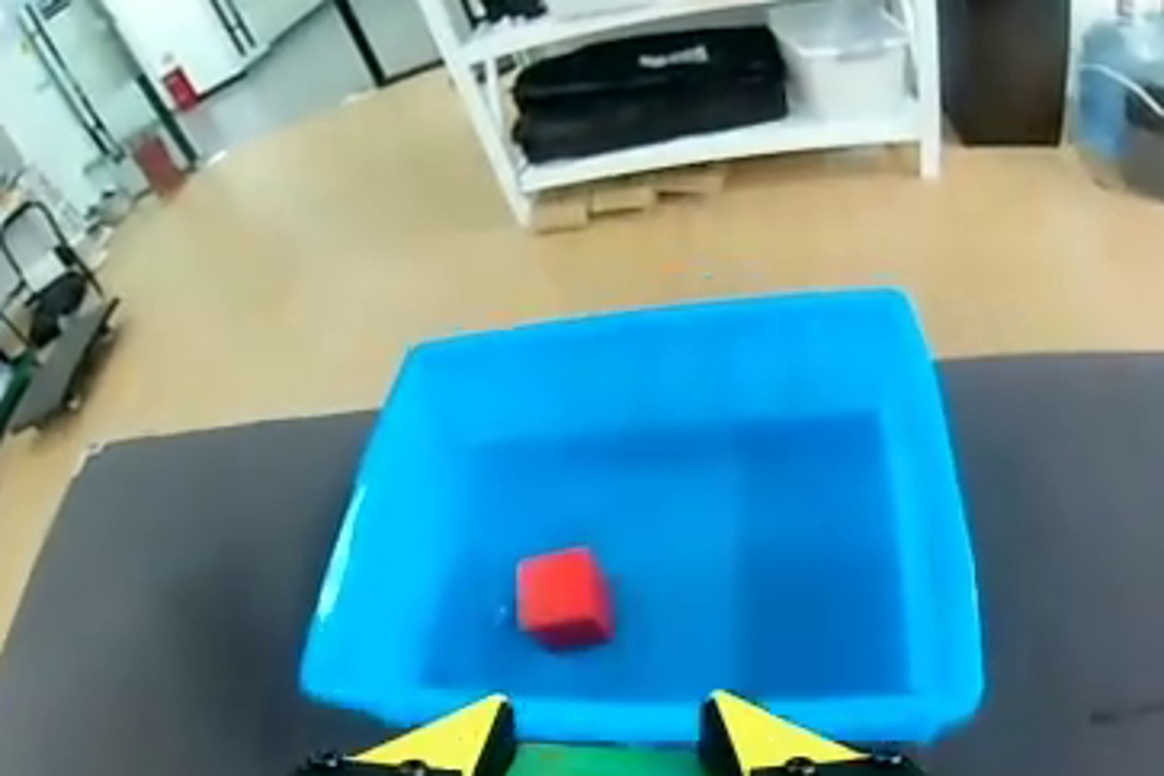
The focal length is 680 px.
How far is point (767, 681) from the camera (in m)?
0.247
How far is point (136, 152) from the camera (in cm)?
287.2
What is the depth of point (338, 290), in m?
1.860
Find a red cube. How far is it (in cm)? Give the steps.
Pixel: (562, 594)
Opposite edges: (564, 549), (564, 649)
Size in the image = 649 - 549 = 100 px
Actual size ~ 4.0 cm
Distance from the camera = focal length * actual size / size in the image = 680 * 4.0 / 100 = 27.2 cm
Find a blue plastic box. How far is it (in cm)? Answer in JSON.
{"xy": [742, 453], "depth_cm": 31.0}
